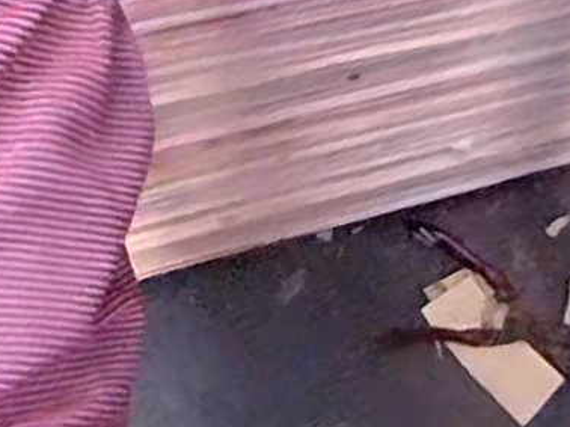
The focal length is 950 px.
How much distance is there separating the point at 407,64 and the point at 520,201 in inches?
13.83

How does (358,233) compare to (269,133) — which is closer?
(269,133)

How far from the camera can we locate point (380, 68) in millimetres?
658

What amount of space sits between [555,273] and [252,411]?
328 mm

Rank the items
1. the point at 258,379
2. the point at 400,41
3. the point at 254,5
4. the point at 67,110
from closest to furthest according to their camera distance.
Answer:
the point at 67,110
the point at 254,5
the point at 400,41
the point at 258,379

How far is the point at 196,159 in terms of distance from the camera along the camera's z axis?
2.254ft

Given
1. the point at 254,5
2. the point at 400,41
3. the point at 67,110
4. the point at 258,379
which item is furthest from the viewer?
the point at 258,379

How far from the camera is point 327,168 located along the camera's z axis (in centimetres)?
75.9

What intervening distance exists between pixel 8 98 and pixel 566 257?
0.80 meters

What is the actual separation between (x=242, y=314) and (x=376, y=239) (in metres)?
0.15

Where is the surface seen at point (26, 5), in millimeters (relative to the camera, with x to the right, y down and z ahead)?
(-63, -51, 231)

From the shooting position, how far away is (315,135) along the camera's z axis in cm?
71.0

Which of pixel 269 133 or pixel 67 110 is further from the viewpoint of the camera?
pixel 269 133

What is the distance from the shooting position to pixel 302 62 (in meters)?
0.62

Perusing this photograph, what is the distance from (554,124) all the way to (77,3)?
2.101 ft

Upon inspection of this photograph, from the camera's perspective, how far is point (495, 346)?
0.91 metres

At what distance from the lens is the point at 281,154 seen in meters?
0.72

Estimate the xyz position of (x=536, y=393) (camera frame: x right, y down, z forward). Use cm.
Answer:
(23.2, 16.5, 87.9)

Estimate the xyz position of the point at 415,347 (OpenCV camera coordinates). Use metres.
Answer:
(0.124, 0.127, 0.904)

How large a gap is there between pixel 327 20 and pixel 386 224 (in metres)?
0.41

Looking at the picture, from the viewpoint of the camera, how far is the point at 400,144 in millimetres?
762

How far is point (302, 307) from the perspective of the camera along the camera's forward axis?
91.1cm

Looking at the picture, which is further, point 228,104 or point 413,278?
point 413,278
